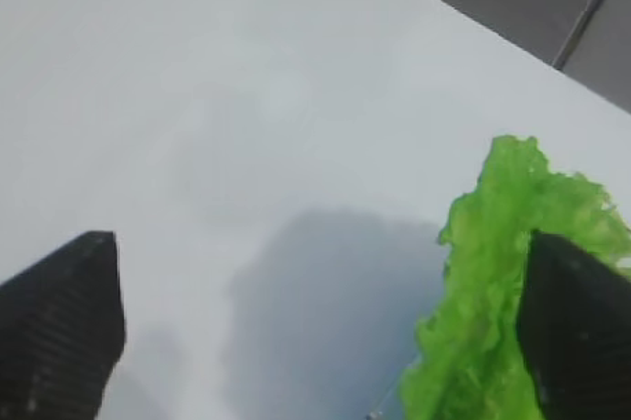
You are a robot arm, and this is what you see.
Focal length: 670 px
Horizontal and vertical move so the jaws point at the lettuce seen at <488, 358>? Reply in plain English.
0.047 m right and 0.060 m down.

distance camera the lettuce seen at <488, 358>
Reply in plain English.
Roughly 0.194 m from the viewpoint.

